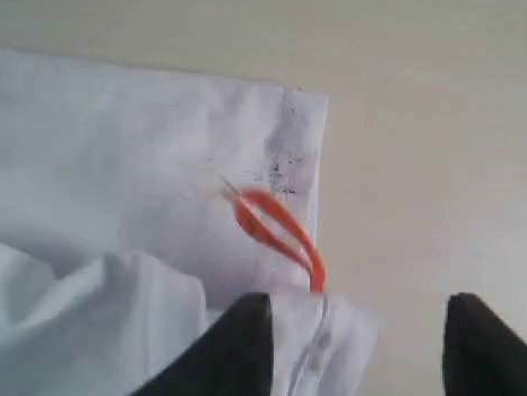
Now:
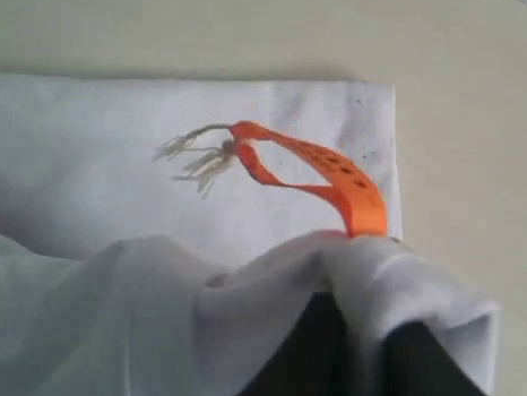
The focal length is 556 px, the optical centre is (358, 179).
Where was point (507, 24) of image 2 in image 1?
out of view
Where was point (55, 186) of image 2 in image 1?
out of view
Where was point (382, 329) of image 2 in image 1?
moved
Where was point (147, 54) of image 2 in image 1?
out of view
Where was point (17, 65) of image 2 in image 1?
out of view
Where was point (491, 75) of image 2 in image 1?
out of view
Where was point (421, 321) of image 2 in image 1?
on the gripper
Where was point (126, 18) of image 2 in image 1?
out of view
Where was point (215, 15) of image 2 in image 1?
out of view
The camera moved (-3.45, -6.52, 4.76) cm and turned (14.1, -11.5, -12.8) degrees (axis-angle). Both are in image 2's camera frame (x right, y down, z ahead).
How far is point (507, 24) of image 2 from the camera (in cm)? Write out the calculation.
Match in image 1: out of view, so can't triangulate
Depth ≈ 30.0 cm
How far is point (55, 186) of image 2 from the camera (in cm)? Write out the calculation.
Match in image 1: out of view, so can't triangulate
Depth ≈ 22.0 cm
